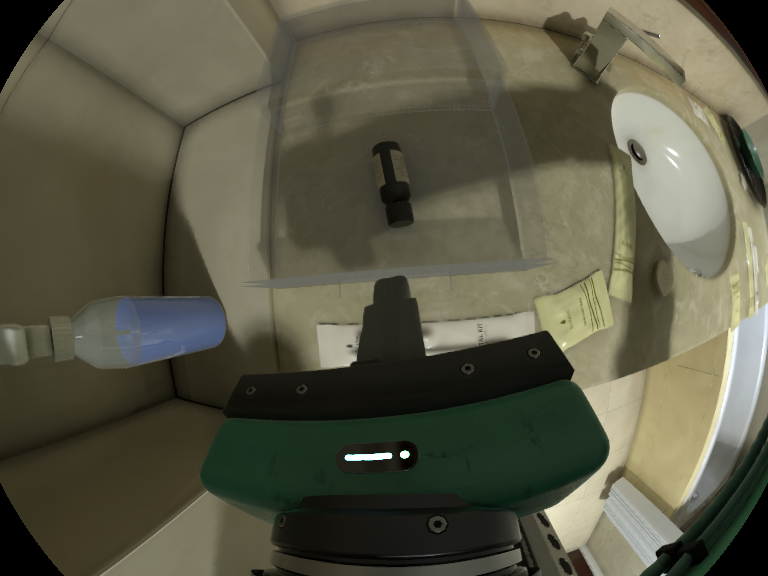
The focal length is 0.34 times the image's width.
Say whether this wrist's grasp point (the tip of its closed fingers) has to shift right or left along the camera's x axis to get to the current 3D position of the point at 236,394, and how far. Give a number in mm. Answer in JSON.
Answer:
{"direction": "left", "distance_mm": 58}

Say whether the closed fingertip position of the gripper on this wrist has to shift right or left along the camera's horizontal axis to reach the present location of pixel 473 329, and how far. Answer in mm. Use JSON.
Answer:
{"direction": "right", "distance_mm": 79}

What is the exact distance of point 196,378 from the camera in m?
0.280

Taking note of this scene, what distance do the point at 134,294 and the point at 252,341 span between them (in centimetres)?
19.7

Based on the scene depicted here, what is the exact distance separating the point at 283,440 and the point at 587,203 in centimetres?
33.7

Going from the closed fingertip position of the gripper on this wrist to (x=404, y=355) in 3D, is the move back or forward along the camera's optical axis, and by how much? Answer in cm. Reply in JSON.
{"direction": "back", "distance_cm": 6.9}

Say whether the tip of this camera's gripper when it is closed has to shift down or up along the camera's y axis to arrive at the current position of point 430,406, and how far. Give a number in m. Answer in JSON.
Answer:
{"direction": "down", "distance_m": 0.028}

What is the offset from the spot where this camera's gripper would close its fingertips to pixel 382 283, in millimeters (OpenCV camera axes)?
(-7, -4, -12)

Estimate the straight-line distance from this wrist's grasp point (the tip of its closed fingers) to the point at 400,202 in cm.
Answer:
9.2

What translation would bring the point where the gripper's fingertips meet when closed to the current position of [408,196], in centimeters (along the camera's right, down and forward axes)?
(1.6, -8.3, 5.7)

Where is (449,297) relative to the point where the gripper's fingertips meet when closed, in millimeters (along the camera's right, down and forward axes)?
(57, 7, 78)

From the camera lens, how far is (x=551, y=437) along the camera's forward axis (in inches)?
1.65

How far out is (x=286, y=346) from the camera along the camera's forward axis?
26.3 cm

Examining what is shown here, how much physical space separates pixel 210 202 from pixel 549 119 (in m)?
0.452

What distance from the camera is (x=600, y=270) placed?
0.217 m

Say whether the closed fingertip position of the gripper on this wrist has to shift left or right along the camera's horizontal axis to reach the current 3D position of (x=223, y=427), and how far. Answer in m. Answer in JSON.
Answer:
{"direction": "left", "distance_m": 0.056}

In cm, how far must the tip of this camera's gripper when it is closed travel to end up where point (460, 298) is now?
10.2

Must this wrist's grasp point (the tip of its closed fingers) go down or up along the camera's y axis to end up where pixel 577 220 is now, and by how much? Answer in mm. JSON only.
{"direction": "up", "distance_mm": 76}

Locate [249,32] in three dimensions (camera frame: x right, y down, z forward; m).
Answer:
(-0.161, -0.305, 0.170)

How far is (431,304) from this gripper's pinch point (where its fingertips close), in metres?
0.090
